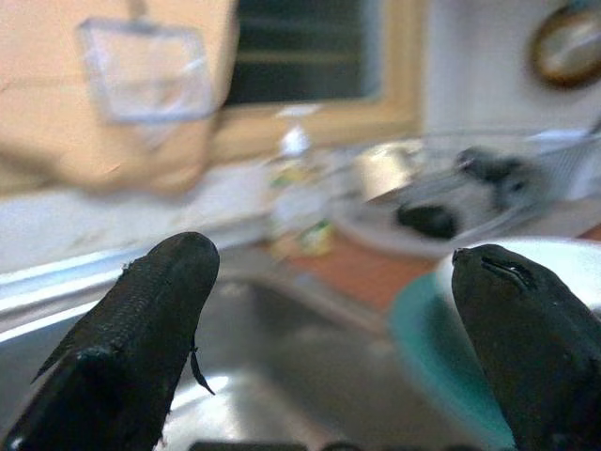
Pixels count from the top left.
Input: Estimate depth: point (49,85). [cm]
Output: 39.1
Input: Looking at this photo, what's the depth of point (409,44)? [cm]
Output: 72.1
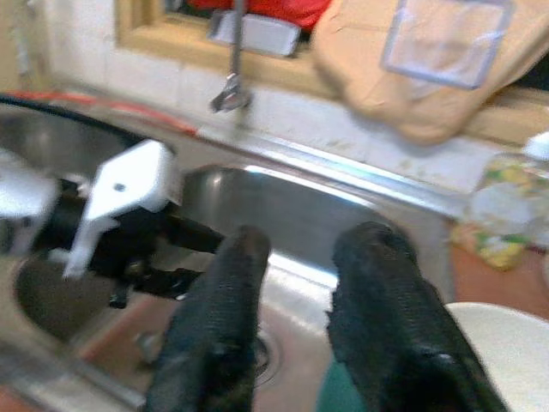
Input: Estimate depth: point (380,236). [cm]
Output: 8.9
Input: Looking at this photo, what's the depth of point (144,100)? [cm]
Output: 69.4
